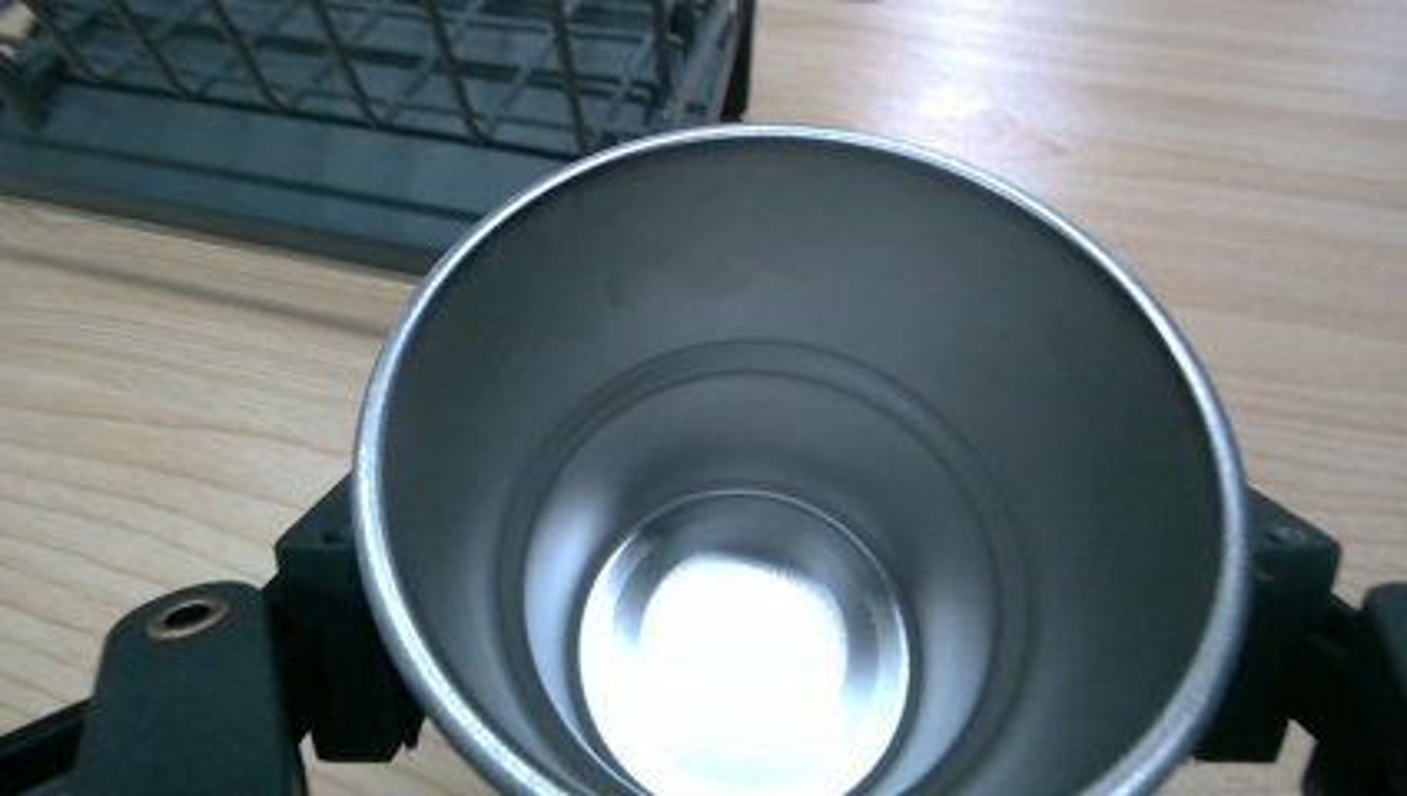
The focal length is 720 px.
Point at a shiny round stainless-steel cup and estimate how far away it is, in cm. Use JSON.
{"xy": [867, 366], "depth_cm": 9.0}
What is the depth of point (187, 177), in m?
0.211
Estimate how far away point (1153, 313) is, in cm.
6.3
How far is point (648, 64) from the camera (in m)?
0.204
